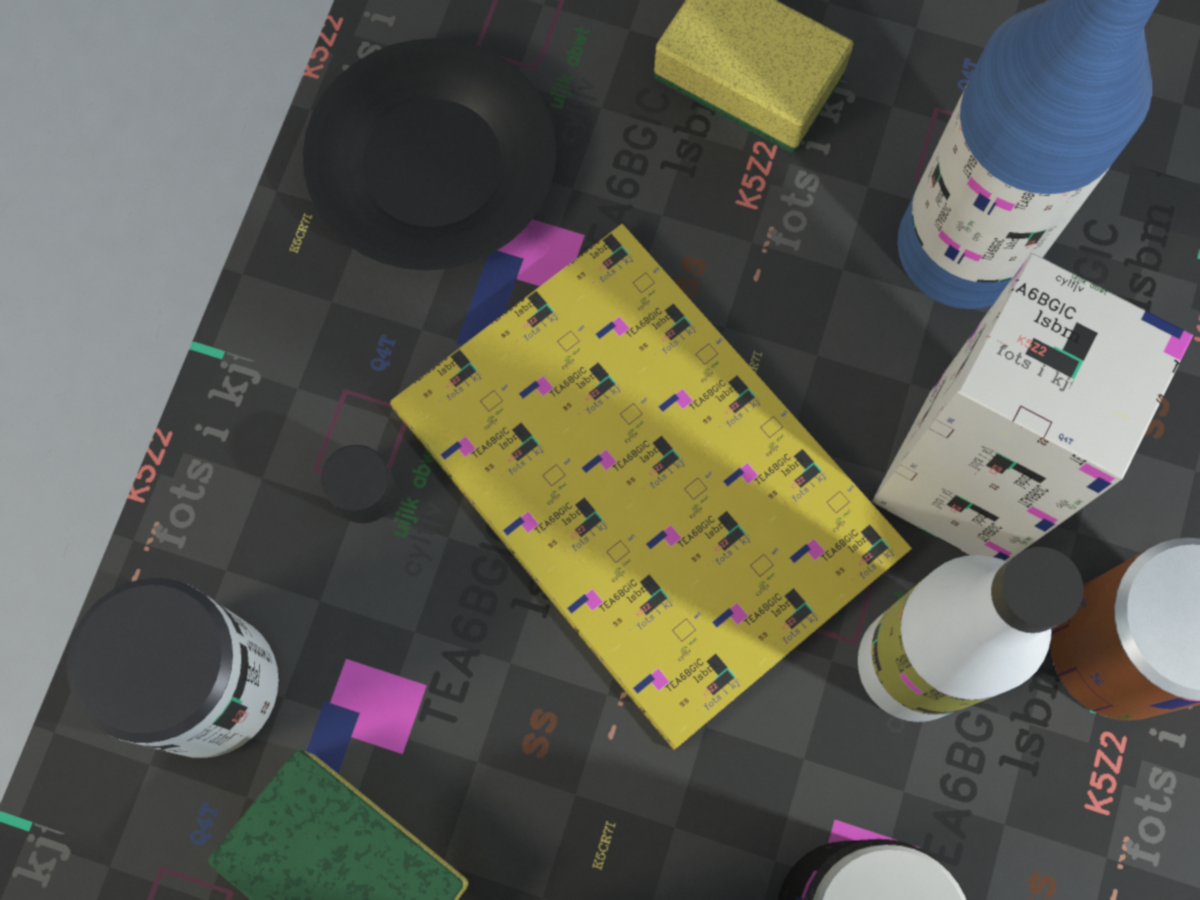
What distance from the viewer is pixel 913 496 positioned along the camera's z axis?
0.763m

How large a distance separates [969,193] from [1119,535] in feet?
0.693

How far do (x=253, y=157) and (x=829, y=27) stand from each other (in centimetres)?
95.6

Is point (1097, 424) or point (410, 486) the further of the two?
point (410, 486)

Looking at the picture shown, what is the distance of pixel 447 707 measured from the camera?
77.9 centimetres

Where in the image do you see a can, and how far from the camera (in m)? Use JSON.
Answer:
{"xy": [171, 670], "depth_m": 0.674}

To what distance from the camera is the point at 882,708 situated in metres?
0.778

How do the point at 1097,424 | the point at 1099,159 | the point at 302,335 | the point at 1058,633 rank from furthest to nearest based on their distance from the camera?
the point at 302,335
the point at 1058,633
the point at 1099,159
the point at 1097,424

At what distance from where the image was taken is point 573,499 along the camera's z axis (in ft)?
2.617

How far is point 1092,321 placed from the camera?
623 millimetres

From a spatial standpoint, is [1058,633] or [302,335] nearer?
[1058,633]

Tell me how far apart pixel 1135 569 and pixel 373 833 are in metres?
0.378

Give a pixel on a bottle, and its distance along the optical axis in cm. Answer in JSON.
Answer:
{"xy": [967, 632], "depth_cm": 61.6}

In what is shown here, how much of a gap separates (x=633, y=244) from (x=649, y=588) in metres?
0.192

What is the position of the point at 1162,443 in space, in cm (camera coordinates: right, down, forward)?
(30.3, -0.4, 81.6)

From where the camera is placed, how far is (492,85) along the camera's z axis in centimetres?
85.7

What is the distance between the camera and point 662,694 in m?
0.771

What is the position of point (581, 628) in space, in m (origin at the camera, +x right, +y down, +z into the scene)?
(-0.010, 0.092, 0.780)

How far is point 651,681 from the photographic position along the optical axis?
77.3 centimetres
